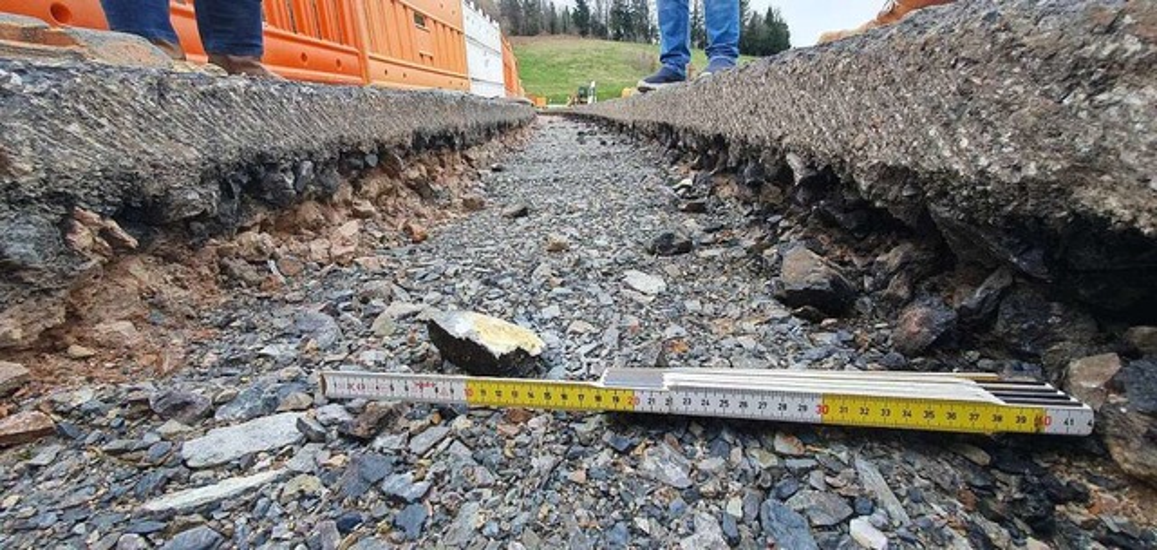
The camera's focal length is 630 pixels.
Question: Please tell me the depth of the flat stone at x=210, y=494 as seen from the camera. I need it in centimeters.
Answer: Depth: 32.3 centimeters.

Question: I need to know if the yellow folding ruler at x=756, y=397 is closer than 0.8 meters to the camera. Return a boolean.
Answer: true

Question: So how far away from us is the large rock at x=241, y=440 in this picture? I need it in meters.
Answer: Roughly 0.361 meters.

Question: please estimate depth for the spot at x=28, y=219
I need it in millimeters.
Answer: The camera is 367 millimeters from the spot at x=28, y=219.

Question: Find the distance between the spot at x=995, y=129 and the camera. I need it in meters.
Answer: It's 0.333 meters away.

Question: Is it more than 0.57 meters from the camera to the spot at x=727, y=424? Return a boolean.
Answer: false

